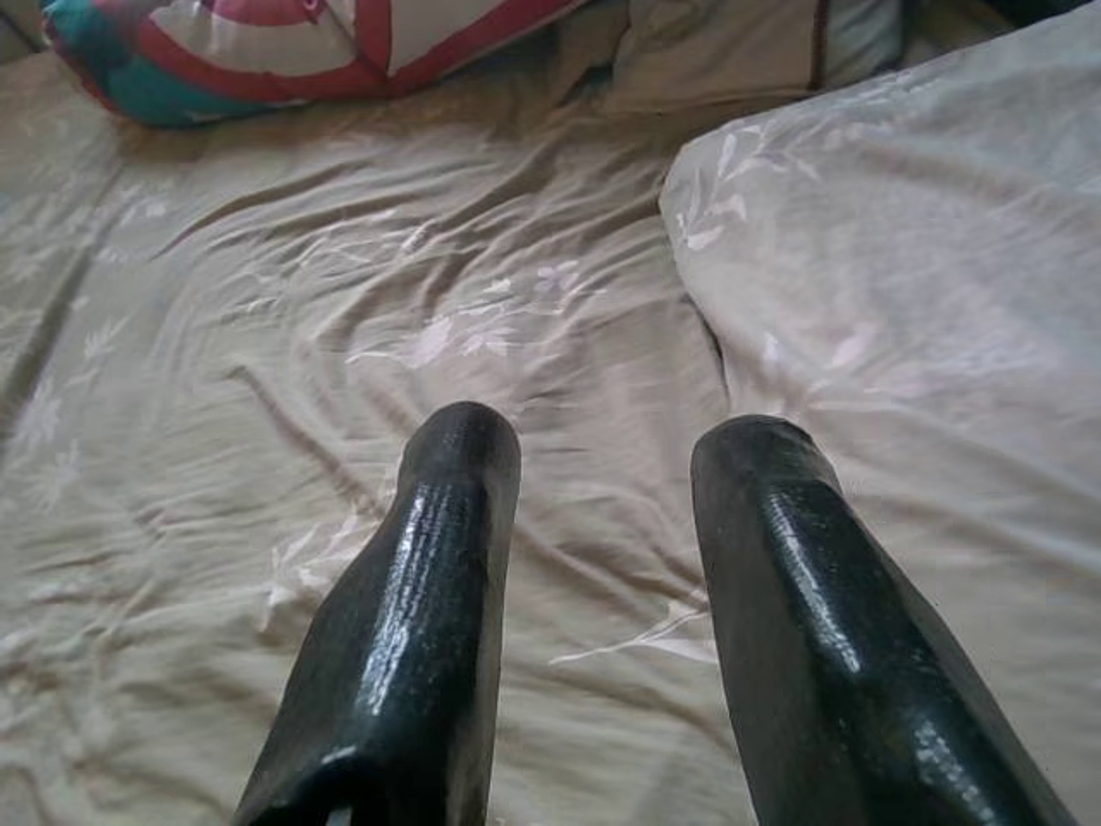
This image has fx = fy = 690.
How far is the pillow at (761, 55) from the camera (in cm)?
68.5
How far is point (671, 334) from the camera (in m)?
0.56
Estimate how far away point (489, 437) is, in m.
0.09
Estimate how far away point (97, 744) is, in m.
0.47
